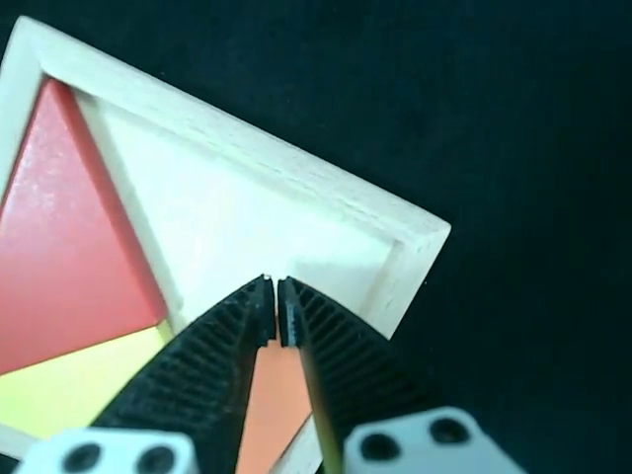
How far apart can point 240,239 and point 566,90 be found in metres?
0.103

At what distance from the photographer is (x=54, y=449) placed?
7.2 centimetres

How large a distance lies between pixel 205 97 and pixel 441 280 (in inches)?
3.52

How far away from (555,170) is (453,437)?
0.090 meters

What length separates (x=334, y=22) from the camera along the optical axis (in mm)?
123

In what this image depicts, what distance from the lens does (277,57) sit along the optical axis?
0.409 feet

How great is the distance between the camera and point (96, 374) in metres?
0.143

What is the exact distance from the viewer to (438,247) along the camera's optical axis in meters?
0.135

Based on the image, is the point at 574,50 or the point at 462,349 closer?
the point at 574,50

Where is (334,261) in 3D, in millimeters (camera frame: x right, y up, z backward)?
(7, -10, -139)

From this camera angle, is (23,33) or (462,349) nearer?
(23,33)

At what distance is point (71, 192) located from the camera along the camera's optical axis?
0.130 metres

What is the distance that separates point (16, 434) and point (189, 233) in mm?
90

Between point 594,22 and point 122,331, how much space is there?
163 millimetres

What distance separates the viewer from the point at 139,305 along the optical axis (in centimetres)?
13.7

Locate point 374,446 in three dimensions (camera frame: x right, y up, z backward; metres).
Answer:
(0.011, -0.036, -0.075)

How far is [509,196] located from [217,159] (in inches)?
3.43

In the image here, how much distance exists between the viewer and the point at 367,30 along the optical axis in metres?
0.123

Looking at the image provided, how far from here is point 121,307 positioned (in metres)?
0.138

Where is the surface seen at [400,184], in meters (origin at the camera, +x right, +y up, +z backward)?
(0.027, 0.014, -0.133)

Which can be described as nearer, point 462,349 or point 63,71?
point 63,71
